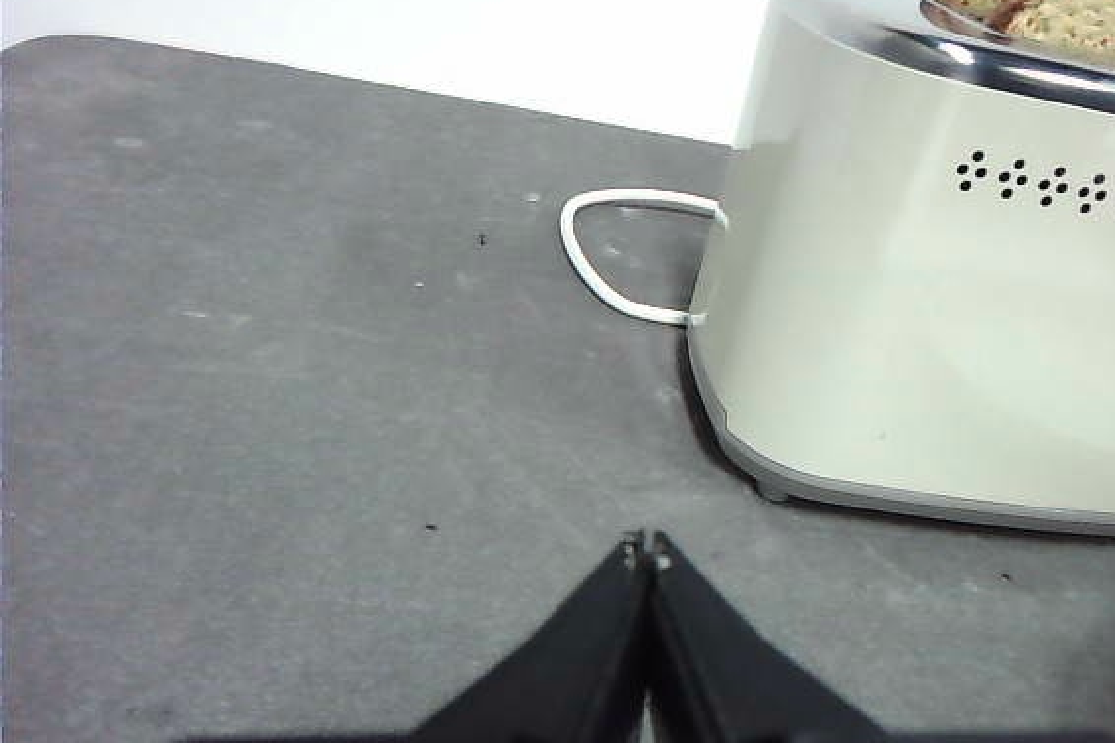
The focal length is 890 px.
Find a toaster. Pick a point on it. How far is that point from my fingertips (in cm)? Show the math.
Where the fingertips would meet: pixel (644, 562), depth ≈ 13.3 cm
Toaster: pixel (978, 292), depth ≈ 29.6 cm
Ahead = object depth - fingertip depth = 29.6 - 13.3 = 16.3 cm
Right of the fingertips ≈ 11.0 cm
Down from the fingertips ≈ -5.6 cm
Straight-line distance = √(ahead² + right² + down²) = √(16.3² + 11.0² + (-5.6)²) = 20.4 cm
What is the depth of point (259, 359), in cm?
37.0
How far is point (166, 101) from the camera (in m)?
0.597
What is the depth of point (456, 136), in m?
0.662
